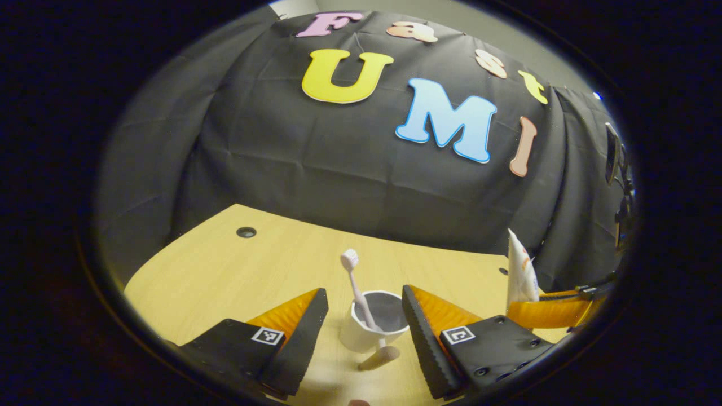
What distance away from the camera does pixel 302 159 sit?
21.19 inches

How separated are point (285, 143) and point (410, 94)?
1.516 feet

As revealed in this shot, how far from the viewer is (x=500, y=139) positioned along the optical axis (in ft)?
1.691

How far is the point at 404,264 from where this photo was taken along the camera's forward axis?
445 millimetres

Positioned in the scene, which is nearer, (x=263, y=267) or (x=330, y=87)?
(x=263, y=267)

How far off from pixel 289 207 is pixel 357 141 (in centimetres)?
33.1

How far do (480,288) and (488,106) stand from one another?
0.738 metres

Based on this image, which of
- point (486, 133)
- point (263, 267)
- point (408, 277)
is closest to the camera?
point (263, 267)

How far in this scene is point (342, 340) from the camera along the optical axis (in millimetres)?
196

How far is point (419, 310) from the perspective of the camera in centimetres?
9.5

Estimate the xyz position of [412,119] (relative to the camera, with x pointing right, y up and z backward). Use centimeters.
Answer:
(16.3, 33.1, -50.6)

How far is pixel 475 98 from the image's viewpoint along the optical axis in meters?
0.465

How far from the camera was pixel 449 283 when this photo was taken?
1.259 feet

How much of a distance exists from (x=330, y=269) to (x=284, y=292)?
4.87 inches

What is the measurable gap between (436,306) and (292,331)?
0.091 m

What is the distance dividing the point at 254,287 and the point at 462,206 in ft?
2.196

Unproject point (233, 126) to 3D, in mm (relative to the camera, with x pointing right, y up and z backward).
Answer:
(-495, 361, -492)

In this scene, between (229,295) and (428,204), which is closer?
(229,295)

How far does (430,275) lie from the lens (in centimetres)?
41.2

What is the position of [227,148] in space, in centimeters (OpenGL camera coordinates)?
(-51.9, 26.3, -51.5)

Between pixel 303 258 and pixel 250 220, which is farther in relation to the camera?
pixel 250 220

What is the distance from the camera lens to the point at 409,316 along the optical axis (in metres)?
0.102

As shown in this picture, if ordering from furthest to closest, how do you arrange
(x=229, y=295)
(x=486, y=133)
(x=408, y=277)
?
1. (x=486, y=133)
2. (x=408, y=277)
3. (x=229, y=295)
